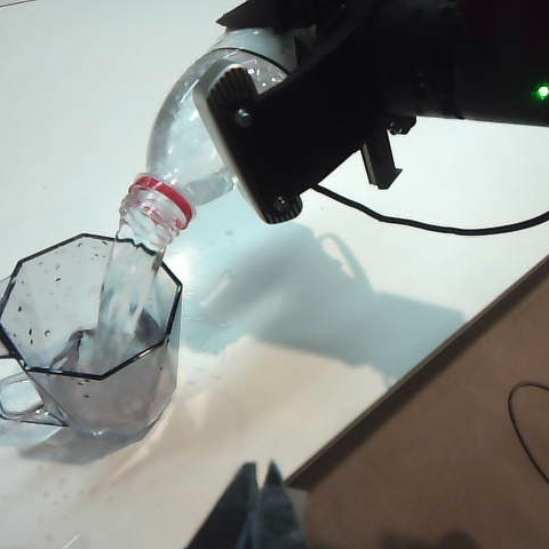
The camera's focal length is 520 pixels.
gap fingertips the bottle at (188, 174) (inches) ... 7.2
